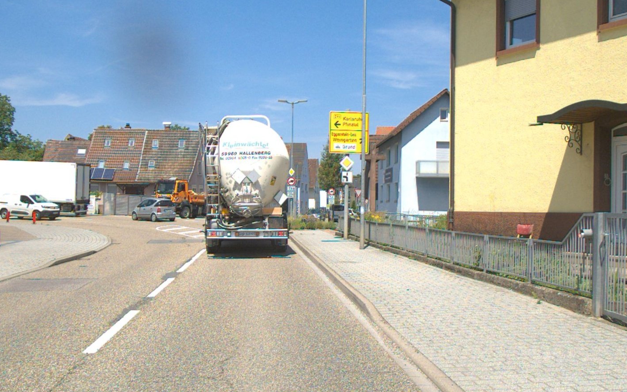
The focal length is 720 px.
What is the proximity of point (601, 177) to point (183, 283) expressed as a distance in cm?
879

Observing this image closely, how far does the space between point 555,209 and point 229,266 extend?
25.3ft

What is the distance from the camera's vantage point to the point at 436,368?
6650 millimetres

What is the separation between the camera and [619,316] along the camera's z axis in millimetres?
8735

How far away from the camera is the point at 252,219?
22.4 m

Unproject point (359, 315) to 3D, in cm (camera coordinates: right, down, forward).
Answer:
(63, 158, 994)

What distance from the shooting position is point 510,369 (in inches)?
256

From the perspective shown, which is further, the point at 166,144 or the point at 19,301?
the point at 166,144

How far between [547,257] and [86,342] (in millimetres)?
6656

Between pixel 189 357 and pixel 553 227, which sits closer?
pixel 189 357

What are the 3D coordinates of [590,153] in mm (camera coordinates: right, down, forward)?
(5805, -849, 15272)

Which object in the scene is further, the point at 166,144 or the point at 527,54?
the point at 166,144

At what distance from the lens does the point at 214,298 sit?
11.6 meters

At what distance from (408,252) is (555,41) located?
5.97 meters

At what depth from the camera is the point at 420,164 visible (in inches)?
1864

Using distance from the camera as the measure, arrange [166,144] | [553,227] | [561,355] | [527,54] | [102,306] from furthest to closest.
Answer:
[166,144] → [527,54] → [553,227] → [102,306] → [561,355]

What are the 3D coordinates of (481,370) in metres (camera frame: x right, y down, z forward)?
(1.52, 1.51, 6.52)

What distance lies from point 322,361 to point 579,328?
318 cm

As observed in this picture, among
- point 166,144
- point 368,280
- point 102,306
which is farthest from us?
point 166,144

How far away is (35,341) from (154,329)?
4.72 feet

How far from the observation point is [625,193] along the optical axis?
14.8 metres

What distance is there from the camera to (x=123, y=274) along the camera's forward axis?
15442 millimetres

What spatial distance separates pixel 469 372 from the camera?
6409 millimetres
